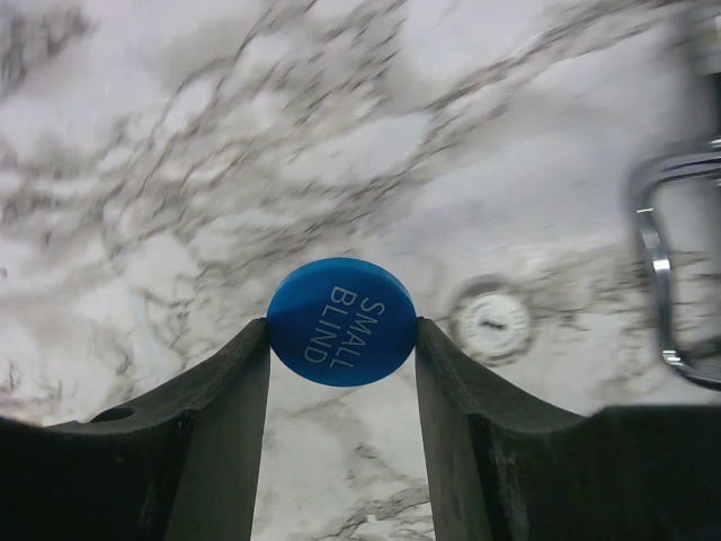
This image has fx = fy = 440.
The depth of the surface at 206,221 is 22.9 cm.
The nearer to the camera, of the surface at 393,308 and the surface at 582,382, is the surface at 393,308.
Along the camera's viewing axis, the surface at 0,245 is 24.6 cm out.
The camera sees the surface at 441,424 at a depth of 9.0 cm.
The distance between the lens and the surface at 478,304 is 22.1 cm.
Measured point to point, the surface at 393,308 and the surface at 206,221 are 13.1 cm apart.
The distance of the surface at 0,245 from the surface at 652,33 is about 34.3 cm.
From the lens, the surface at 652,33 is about 18.3 cm away.
